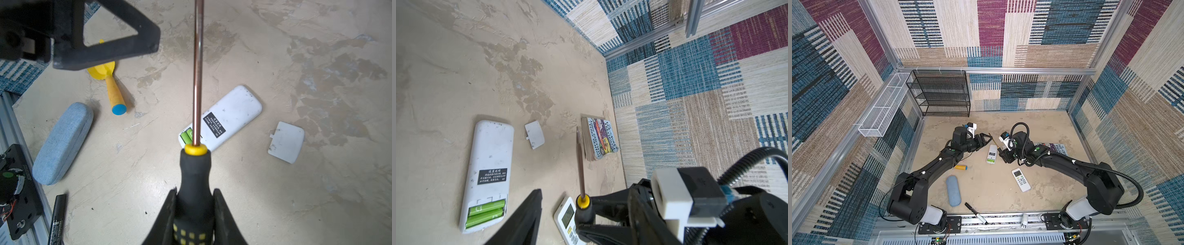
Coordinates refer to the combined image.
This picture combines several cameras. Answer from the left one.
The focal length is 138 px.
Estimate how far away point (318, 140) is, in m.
0.188
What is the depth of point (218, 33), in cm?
27.8
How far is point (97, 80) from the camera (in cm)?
33.4
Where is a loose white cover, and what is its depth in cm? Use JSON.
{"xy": [286, 142], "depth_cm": 19.2}
